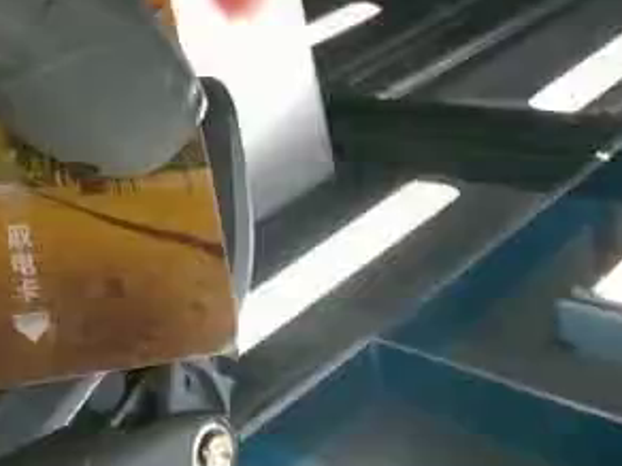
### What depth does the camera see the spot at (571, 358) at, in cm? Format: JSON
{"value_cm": 265}

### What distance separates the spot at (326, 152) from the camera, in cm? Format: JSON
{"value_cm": 408}

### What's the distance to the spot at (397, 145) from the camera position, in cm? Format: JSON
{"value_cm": 413}

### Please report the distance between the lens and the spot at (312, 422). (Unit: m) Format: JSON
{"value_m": 2.50}

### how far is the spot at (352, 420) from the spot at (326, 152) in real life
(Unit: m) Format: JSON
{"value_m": 1.71}

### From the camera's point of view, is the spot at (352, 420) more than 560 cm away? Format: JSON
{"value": false}

